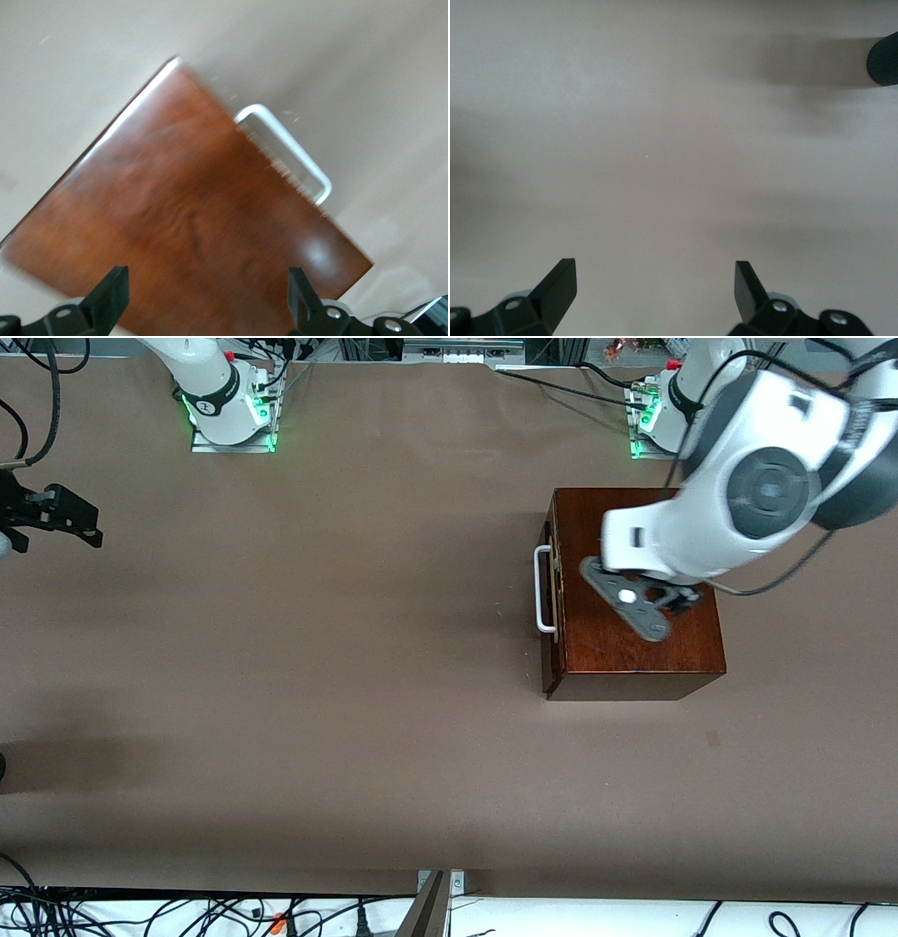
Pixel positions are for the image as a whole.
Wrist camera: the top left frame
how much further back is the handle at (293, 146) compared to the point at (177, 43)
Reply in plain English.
The handle at (293, 146) is 80 mm farther back.

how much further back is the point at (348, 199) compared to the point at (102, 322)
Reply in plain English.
The point at (348, 199) is 436 mm farther back.

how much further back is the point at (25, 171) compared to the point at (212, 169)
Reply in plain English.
The point at (25, 171) is 166 mm farther back.

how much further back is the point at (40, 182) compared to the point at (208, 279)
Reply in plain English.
The point at (40, 182) is 140 mm farther back.

